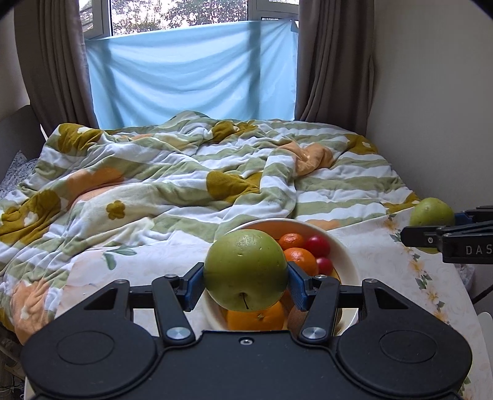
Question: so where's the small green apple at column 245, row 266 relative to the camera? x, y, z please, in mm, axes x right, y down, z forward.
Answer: [0, 27, 118]

